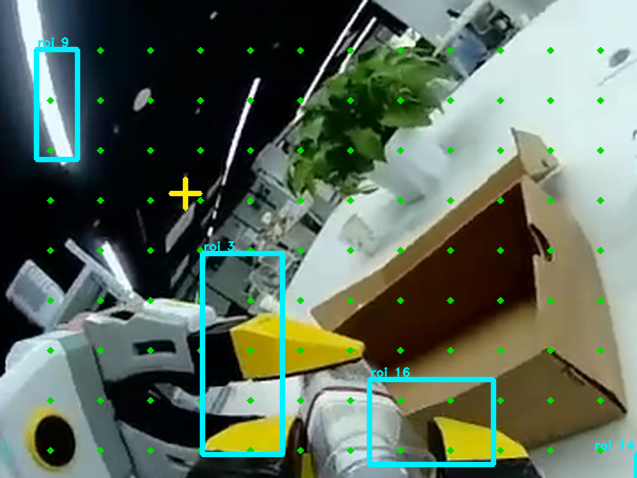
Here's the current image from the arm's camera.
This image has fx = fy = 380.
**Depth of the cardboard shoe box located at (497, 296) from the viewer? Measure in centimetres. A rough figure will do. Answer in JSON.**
{"estimate_cm": 31}

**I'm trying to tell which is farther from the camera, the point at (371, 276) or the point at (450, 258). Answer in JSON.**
{"estimate": "point at (371, 276)"}

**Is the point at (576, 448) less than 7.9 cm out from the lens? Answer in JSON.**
{"estimate": false}

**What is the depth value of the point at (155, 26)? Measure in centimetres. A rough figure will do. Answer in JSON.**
{"estimate_cm": 253}

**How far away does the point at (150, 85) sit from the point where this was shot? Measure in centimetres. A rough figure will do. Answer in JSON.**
{"estimate_cm": 303}

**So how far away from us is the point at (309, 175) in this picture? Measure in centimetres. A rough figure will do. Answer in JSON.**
{"estimate_cm": 75}

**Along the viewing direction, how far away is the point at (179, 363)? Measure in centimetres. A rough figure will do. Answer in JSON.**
{"estimate_cm": 15}

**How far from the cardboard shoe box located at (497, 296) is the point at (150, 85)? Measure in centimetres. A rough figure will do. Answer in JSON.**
{"estimate_cm": 352}

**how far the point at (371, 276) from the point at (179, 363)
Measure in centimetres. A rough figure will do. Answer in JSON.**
{"estimate_cm": 40}

